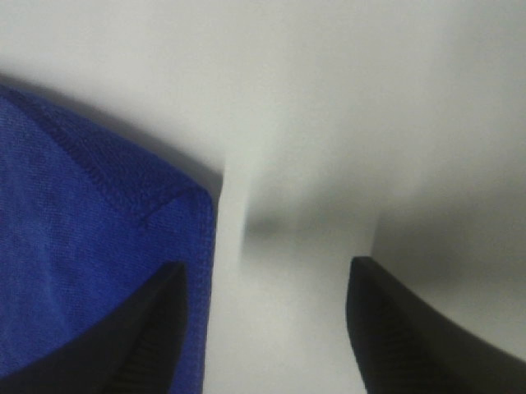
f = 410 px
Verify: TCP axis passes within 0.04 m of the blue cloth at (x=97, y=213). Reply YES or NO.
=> NO.
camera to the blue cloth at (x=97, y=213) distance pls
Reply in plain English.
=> Its depth is about 0.172 m.
